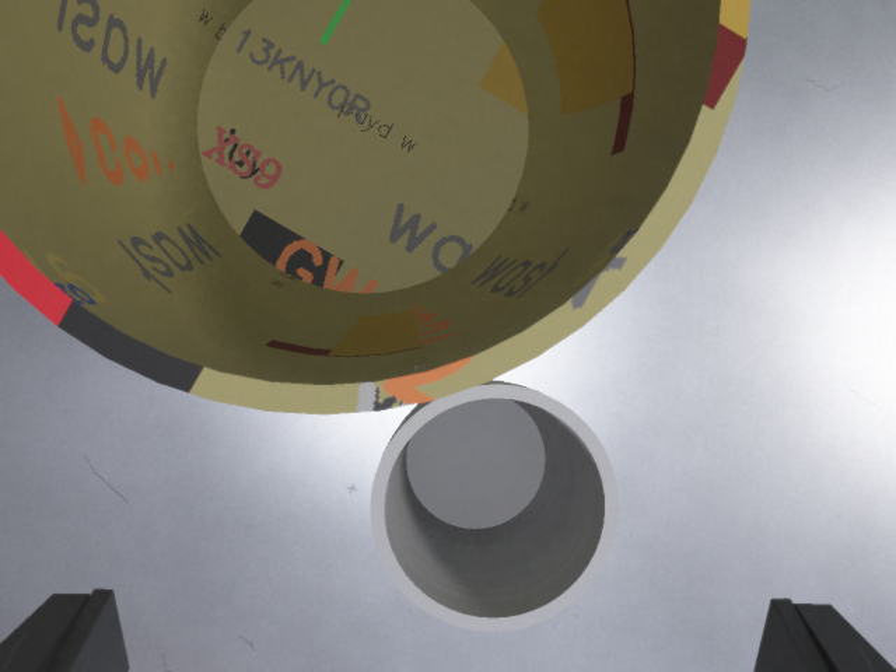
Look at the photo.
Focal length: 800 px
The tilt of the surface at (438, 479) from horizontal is 0 deg.
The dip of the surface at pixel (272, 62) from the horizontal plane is 0 deg.
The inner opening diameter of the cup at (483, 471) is 4.7 cm.
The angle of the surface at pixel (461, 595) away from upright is 3 deg.
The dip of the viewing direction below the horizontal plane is 87 deg.
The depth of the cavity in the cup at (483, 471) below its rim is 5.5 cm.
